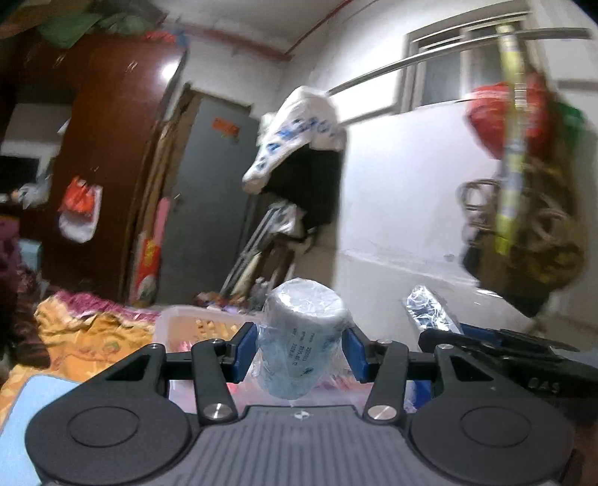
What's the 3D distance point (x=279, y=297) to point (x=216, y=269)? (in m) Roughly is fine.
About 2.60 m, straight-line.

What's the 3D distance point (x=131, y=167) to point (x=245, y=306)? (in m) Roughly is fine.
About 1.42 m, straight-line.

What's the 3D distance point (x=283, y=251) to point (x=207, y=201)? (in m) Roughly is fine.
About 1.20 m, straight-line.

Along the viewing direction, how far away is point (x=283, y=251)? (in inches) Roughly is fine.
Its depth is about 67 in.

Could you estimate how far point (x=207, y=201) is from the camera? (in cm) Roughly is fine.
Depth: 247 cm.

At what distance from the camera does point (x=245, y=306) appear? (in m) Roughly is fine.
About 1.73 m from the camera.

